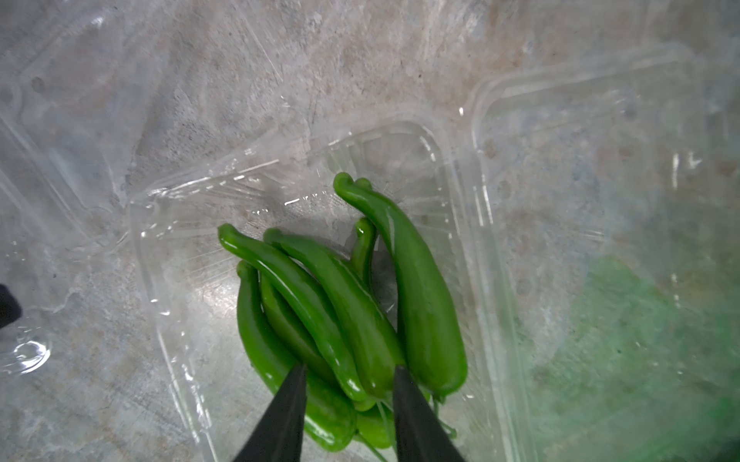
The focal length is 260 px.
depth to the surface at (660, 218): 14.3 cm.
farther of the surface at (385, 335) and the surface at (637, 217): The surface at (637, 217).
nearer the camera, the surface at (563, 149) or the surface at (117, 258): The surface at (563, 149).
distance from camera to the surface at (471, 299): 15.5 cm.
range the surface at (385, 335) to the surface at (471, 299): 7.1 cm.
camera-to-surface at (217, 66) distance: 15.3 cm.
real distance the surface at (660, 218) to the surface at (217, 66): 26.4 cm.
